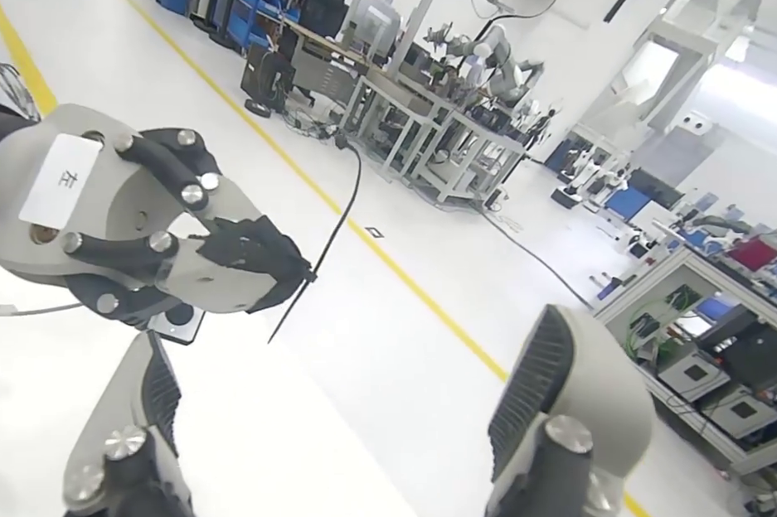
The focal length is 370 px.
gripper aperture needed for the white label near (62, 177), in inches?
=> 0.7in.
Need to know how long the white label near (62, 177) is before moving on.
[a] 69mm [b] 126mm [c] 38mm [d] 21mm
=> c
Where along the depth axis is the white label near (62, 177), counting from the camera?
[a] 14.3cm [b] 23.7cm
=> a
